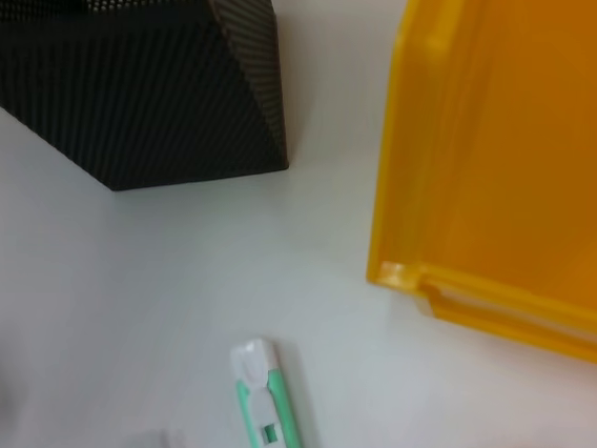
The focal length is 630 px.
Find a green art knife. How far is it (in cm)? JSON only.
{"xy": [269, 409], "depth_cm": 20.8}
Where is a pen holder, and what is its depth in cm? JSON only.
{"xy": [142, 82], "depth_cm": 18.3}
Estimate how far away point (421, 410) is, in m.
0.22
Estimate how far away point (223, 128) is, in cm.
21.4
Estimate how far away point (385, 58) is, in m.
0.26
